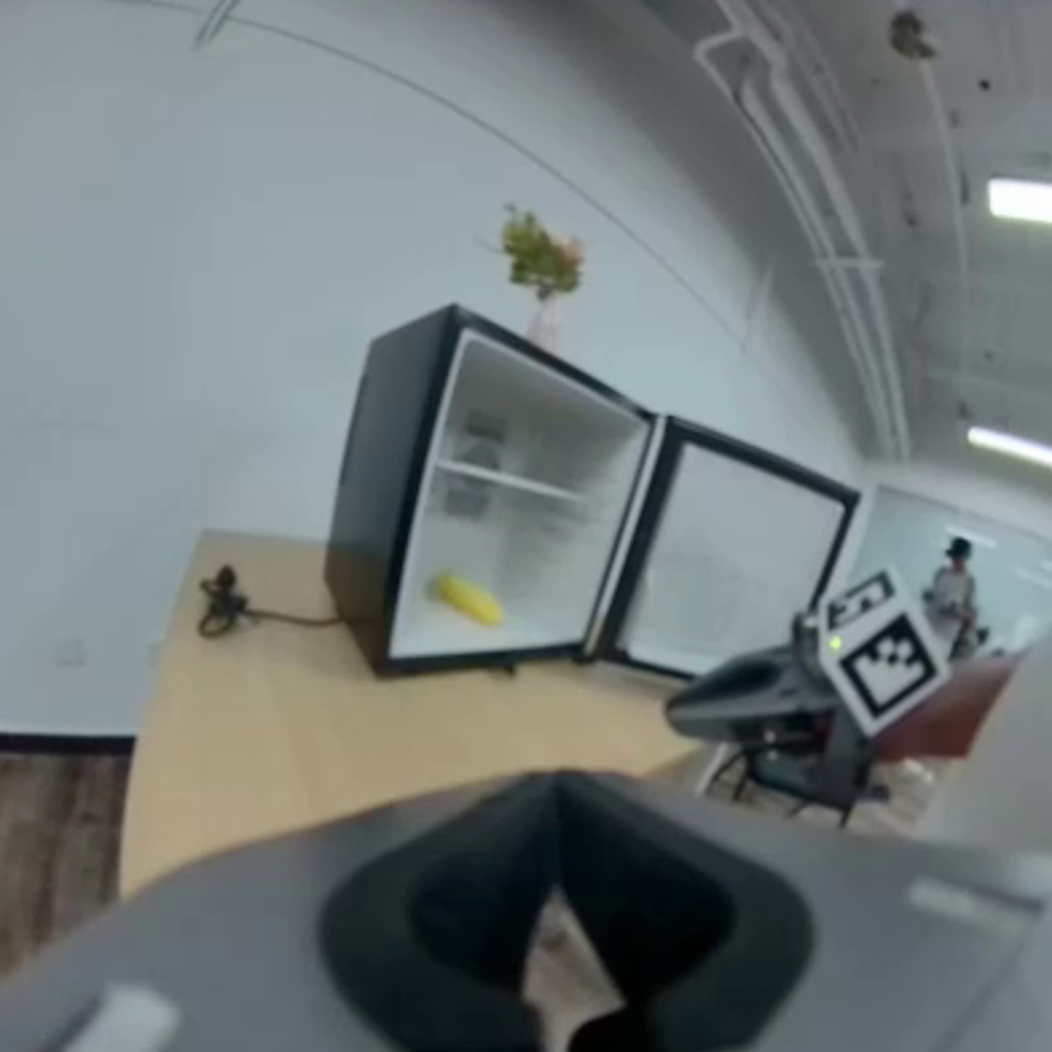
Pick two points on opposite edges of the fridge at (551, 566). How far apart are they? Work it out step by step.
Actual size ≈ 47.3 cm
Endpoints: (508, 661), (630, 398)
Size in the image = √((630 - 508)² + (661 - 398)²) = 290 px
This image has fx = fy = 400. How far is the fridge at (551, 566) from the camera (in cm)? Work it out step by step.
Depth = focal length · actual size / size in the image = 400 · 47.3 / 290 = 65.2 cm
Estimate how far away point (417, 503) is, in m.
0.46
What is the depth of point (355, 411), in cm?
63.9
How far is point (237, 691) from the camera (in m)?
0.40
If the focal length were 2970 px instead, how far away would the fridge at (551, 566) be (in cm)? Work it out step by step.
Depth = focal length · actual size / size in the image = 2970 · 47.3 / 290 = 484.4 cm
